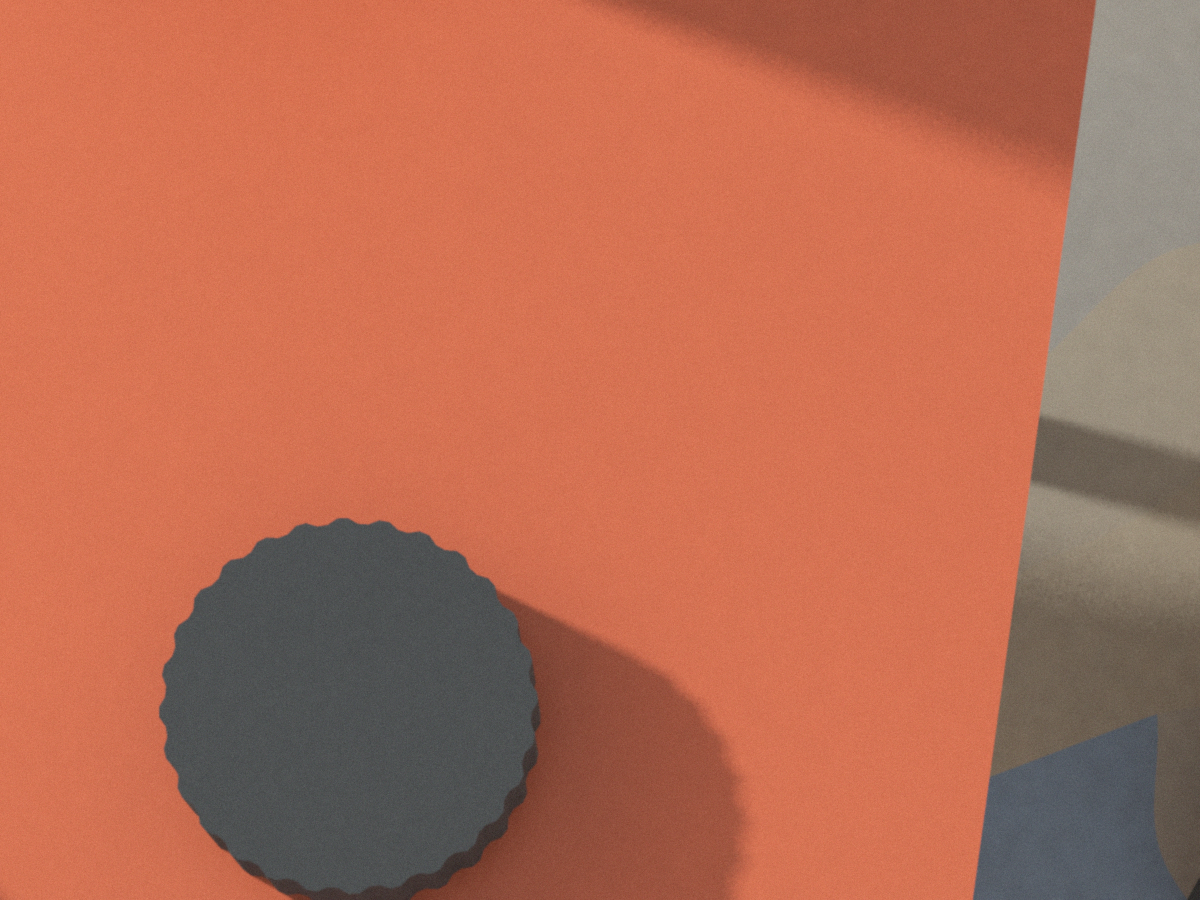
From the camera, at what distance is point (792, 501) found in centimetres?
52.5

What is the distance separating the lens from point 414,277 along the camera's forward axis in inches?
20.86

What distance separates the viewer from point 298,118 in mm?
533

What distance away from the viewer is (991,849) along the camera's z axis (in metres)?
1.172

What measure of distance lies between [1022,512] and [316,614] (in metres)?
0.076

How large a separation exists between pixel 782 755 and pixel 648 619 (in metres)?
0.020

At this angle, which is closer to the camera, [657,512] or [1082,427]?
[657,512]

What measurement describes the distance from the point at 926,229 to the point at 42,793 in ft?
0.361

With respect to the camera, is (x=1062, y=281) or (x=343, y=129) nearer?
(x=343, y=129)

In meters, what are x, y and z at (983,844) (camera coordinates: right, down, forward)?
(0.090, 0.092, 1.172)

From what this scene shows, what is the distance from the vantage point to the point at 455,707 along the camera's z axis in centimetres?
50.5

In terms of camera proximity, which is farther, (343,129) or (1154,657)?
(1154,657)

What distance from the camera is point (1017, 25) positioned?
1.753ft

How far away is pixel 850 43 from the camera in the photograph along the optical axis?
53.4 centimetres

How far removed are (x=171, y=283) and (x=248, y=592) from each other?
0.041 m

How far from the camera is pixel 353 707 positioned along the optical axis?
1.656ft

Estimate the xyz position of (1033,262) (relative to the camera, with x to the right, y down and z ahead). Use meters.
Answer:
(0.046, -0.020, 0.530)

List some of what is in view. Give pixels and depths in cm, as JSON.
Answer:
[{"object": "cap", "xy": [351, 712], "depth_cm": 50.5}]
